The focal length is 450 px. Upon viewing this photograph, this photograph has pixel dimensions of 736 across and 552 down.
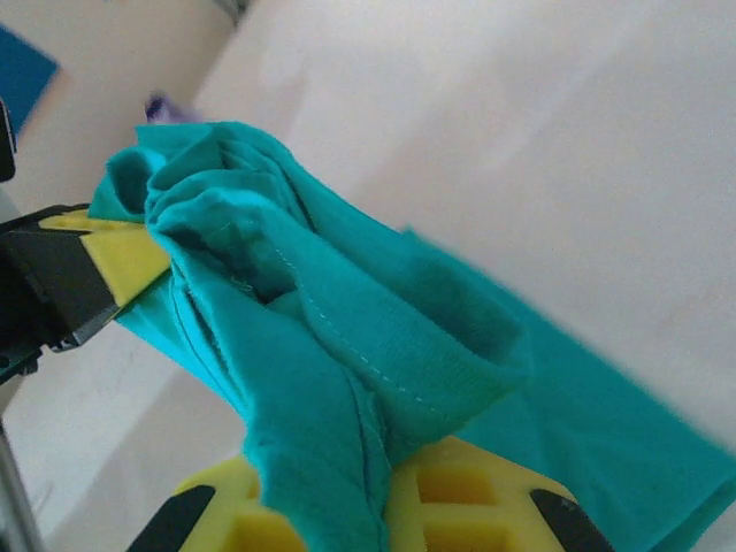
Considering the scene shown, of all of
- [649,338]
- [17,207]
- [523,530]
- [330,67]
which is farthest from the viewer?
[17,207]

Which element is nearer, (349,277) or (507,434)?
(349,277)

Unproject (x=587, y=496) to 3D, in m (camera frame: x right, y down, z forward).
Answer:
(0.105, 0.104, 0.212)

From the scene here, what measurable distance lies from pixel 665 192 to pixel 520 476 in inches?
9.88

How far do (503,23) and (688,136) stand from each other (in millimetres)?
182

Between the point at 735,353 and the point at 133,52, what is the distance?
74.1cm

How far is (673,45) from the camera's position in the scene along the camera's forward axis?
282 mm

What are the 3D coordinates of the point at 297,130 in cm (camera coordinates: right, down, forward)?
(-7.1, -15.1, 46.7)

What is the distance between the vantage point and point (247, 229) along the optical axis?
8.4 cm

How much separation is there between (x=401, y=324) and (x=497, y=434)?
197 millimetres

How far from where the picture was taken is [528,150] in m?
0.312

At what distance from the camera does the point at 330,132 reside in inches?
17.16

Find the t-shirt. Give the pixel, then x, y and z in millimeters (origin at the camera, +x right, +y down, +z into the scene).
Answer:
(346, 311), at (-3, 6, 71)

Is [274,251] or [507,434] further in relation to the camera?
[507,434]

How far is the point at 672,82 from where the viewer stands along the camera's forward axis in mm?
274

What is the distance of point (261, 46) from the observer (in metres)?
0.574

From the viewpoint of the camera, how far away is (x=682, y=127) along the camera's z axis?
0.858 ft

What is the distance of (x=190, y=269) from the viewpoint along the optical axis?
0.081 meters
